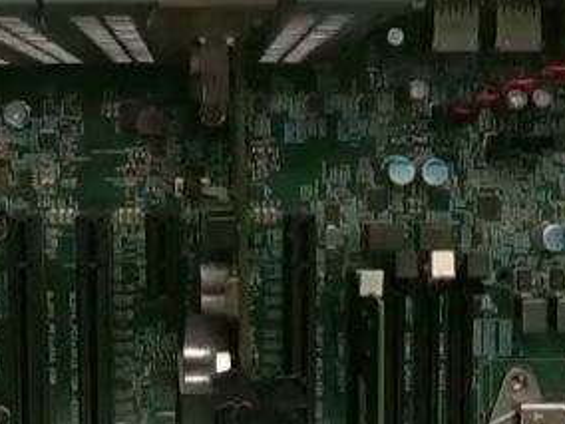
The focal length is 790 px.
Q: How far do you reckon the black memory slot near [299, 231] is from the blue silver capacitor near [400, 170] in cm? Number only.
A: 3.4
